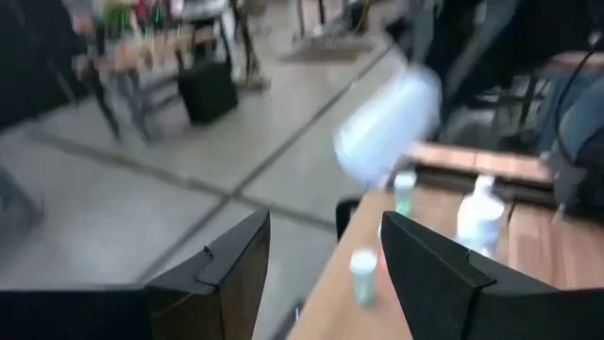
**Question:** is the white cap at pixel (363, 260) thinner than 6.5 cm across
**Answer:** yes

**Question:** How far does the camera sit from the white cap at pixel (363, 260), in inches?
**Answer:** 12.3 in

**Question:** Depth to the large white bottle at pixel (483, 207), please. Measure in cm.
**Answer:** 31.8 cm

